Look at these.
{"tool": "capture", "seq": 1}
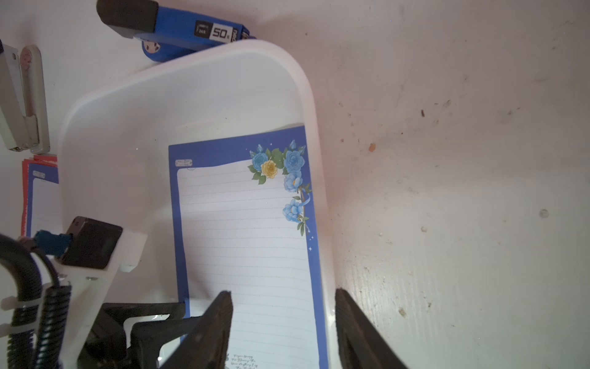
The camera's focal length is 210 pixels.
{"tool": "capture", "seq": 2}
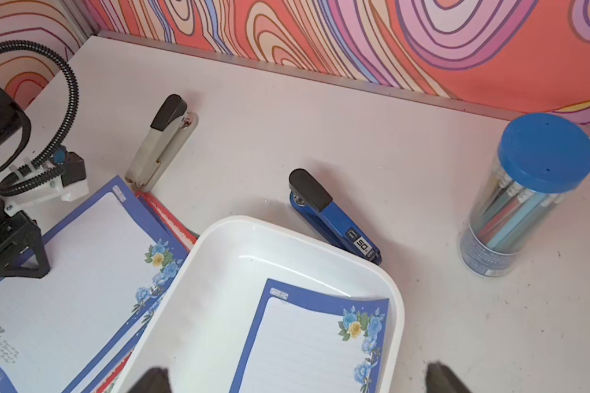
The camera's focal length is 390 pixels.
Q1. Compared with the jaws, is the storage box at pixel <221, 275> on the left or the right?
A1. left

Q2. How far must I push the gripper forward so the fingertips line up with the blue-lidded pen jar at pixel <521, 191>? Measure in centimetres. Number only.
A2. 22.0

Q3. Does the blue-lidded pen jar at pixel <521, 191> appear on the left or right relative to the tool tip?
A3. right

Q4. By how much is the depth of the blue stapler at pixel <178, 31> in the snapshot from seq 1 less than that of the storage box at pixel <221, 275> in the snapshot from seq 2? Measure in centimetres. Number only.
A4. 31.2

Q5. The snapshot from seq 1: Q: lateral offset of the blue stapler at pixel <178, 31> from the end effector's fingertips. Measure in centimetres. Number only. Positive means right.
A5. -10.2

